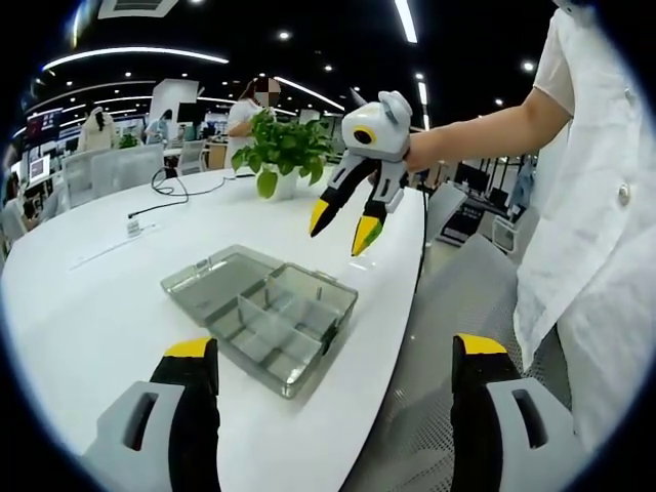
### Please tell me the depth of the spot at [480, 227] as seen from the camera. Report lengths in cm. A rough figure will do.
Approximately 242 cm.

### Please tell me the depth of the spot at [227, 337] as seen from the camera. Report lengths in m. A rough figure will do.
Estimated at 0.22 m.

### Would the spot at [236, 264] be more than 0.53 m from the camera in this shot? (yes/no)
no

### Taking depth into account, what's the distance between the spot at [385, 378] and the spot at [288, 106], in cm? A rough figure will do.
Just about 610 cm.

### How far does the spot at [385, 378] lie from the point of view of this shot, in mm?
I'd estimate 214 mm.

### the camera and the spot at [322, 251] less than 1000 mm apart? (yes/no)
yes

